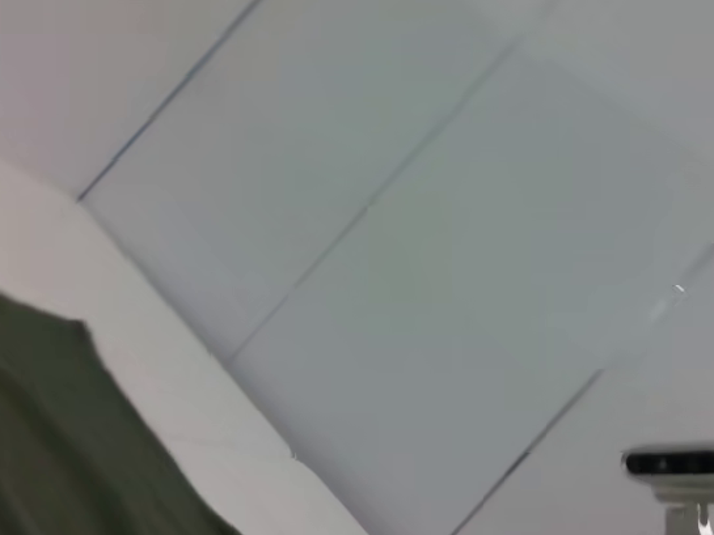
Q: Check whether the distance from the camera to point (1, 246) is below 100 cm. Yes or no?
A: Yes
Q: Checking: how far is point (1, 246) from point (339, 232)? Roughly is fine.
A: Around 43 cm
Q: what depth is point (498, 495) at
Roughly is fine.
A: Around 93 cm
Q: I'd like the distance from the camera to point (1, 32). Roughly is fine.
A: Around 103 cm
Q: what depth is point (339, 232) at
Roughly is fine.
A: Around 110 cm
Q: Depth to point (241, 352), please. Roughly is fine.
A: Around 110 cm
